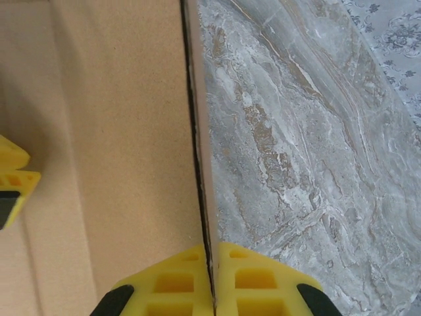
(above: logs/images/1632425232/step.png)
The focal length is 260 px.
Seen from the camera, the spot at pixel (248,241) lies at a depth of 0.311 m.
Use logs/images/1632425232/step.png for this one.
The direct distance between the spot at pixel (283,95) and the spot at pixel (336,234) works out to 0.215 m.
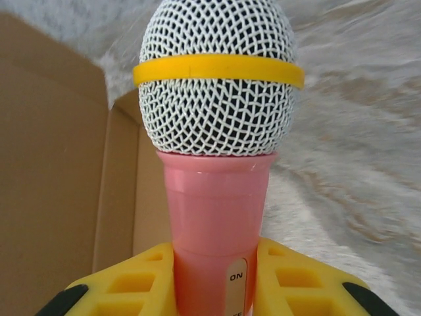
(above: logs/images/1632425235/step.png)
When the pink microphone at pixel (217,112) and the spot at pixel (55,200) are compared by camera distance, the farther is the spot at pixel (55,200).
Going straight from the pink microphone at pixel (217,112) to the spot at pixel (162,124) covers 0.016 m.
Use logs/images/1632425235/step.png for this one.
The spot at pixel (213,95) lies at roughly 0.060 m from the camera.
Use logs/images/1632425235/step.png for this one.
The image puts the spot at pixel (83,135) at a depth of 0.304 m.
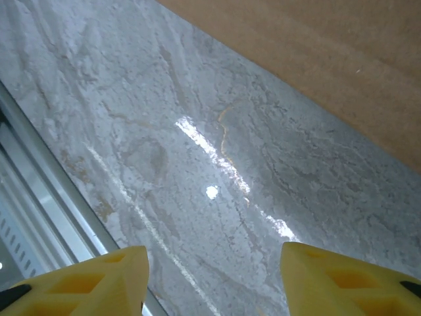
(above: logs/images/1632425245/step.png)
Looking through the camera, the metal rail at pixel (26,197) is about 0.246 m away.
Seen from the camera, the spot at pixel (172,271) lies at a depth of 0.172 m.
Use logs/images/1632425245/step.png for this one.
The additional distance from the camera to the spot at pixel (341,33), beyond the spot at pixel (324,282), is 0.044 m.
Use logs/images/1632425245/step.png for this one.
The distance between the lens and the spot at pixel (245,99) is 0.133 m.
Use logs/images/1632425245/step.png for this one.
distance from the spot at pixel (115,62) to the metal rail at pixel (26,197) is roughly 0.170 m
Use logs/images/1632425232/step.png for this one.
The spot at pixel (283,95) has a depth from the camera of 0.314 m.
